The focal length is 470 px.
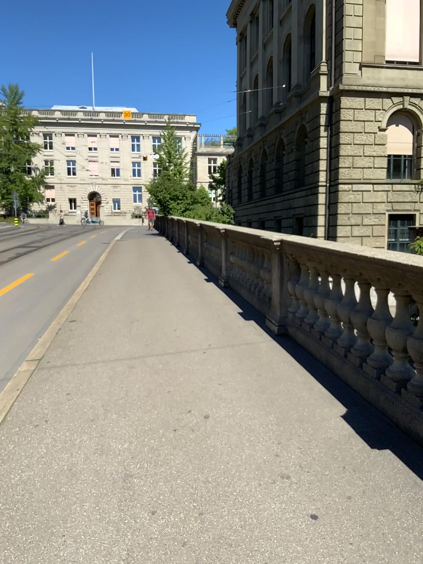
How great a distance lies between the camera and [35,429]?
3.11 metres

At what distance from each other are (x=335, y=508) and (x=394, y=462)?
0.55 meters

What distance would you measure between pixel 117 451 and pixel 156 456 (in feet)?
0.83

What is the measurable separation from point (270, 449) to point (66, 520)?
3.81ft

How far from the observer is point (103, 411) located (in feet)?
11.0

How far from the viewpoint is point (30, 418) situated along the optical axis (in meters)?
3.27

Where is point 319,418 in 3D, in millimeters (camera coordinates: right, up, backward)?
(701, -905, -3104)

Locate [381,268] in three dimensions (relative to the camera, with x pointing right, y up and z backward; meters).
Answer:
(1.08, 0.07, -3.02)

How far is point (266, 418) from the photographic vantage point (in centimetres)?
314

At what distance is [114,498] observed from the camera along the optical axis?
2352 mm

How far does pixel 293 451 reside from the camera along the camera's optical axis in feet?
8.89

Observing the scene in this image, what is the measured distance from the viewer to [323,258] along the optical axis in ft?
13.0

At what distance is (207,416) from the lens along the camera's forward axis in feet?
10.5

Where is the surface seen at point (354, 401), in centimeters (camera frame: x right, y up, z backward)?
(101, -85, -336)

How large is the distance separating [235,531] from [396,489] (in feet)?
2.77

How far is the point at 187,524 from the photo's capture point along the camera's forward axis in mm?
2137
